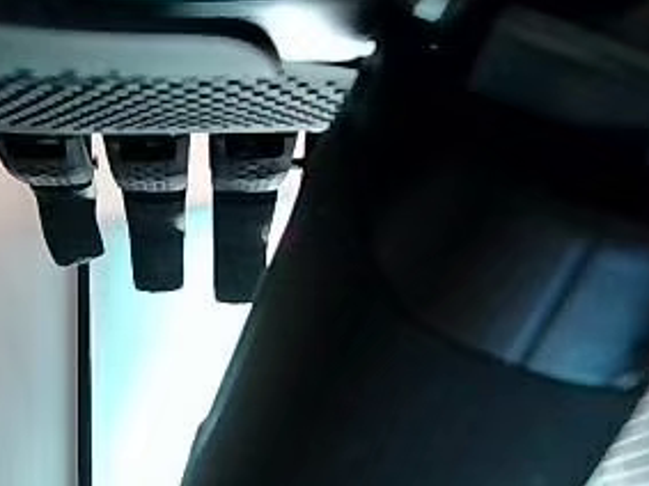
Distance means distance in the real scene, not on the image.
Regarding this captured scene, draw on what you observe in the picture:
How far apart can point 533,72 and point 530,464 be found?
0.104ft

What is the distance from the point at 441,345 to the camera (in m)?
0.057

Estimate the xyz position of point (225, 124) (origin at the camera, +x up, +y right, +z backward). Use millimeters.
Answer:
(16, -14, -101)

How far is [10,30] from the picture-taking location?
61mm

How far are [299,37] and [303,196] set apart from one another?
0.048 ft

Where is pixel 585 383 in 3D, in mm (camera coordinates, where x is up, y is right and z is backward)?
(-12, 21, -58)

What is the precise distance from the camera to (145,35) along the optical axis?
0.064 meters

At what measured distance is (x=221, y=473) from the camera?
65 mm

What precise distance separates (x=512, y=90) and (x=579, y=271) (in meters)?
0.015

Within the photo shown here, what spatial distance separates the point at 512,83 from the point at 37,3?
0.039m

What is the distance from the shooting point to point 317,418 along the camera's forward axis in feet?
0.195

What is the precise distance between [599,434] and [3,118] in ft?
0.273

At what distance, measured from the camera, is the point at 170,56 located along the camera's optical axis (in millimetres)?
70

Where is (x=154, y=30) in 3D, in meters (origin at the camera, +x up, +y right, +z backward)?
(0.019, -0.015, -0.064)

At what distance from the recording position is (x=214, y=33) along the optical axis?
6.5 centimetres

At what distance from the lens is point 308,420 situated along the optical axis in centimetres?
6.0

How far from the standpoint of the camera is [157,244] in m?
0.181
